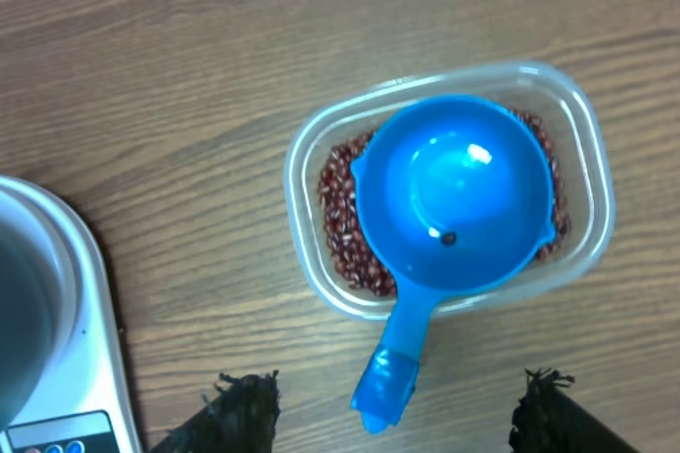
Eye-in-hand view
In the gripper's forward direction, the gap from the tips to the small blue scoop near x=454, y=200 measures 15 cm.
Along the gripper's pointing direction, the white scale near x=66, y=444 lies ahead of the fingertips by 12 cm.
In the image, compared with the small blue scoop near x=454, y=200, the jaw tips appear lower.
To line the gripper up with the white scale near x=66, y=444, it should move 22 cm left and 16 cm down.
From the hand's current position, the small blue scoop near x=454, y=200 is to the right.
